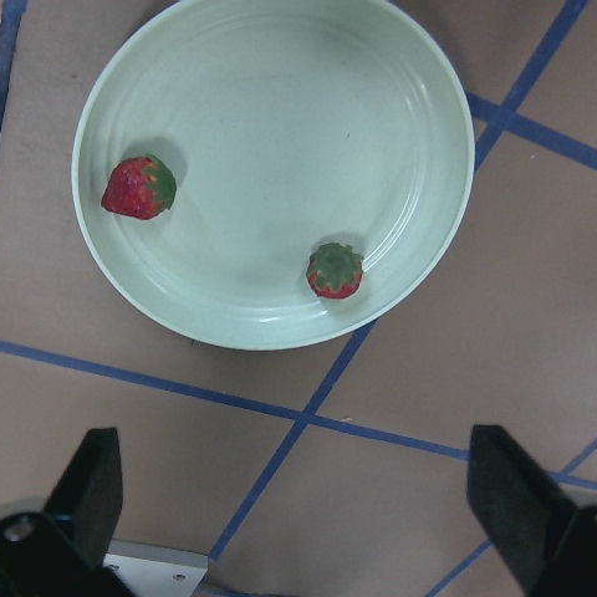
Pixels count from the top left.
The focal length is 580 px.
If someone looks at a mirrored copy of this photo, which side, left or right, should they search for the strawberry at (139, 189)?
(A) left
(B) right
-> B
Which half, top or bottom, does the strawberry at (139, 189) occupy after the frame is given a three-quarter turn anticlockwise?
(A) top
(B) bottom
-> A
